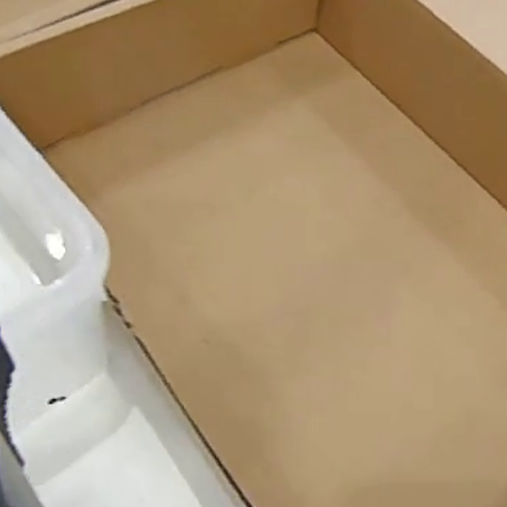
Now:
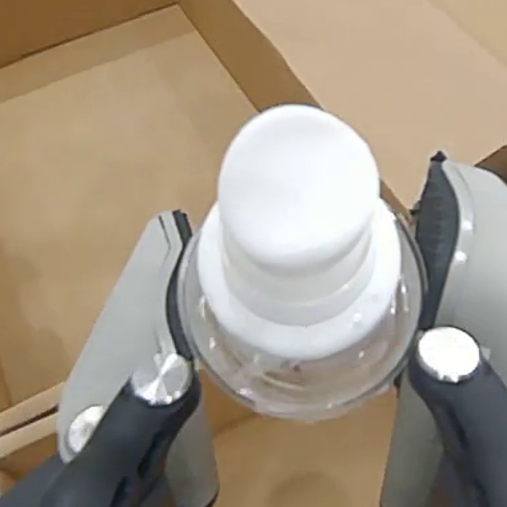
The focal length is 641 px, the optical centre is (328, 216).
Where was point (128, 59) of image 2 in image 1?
out of view
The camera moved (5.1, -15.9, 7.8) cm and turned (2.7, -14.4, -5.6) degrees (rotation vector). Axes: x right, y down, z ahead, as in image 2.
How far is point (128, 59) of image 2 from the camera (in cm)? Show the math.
Same point in image 1: out of view, so can't triangulate
Depth ≈ 47.8 cm
